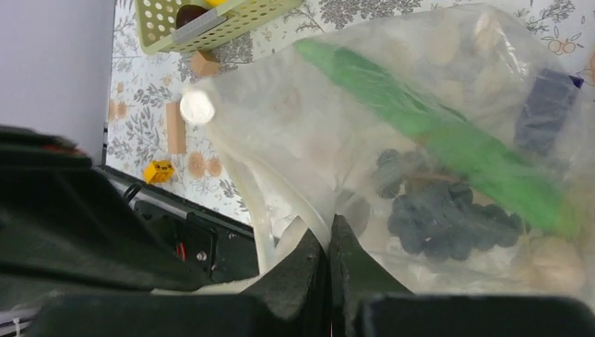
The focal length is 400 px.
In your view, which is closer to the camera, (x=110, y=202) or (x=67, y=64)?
(x=110, y=202)

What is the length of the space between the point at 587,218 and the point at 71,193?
1.117ft

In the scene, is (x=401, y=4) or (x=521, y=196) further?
(x=401, y=4)

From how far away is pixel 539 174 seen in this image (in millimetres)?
292

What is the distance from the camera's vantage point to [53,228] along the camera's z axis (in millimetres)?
156

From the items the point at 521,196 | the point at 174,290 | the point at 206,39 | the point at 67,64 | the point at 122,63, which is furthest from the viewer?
the point at 67,64

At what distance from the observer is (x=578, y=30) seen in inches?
11.39

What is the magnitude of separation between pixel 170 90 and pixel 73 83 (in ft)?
0.884

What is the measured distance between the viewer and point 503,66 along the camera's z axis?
0.319 meters

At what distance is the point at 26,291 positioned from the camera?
0.154 m

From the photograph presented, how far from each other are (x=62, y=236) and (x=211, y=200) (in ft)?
1.376

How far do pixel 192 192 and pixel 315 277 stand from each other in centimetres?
53.6

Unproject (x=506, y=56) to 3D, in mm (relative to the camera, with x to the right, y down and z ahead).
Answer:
(175, -94, 319)

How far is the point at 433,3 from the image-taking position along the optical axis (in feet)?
1.183

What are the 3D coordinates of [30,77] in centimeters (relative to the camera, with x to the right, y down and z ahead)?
(-45.3, -15.6, 71.9)

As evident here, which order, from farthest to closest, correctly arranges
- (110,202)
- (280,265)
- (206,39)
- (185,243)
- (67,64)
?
(67,64), (185,243), (206,39), (110,202), (280,265)

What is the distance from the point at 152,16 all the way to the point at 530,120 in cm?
46.5

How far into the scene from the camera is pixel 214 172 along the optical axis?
1.858 feet

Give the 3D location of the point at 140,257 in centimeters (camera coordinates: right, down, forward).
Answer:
(-6.6, 3.8, 17.5)

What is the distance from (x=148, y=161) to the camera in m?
0.668

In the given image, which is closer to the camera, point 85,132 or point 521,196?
point 521,196

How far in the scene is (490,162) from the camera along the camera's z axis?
0.923ft

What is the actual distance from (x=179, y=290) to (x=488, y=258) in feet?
0.668
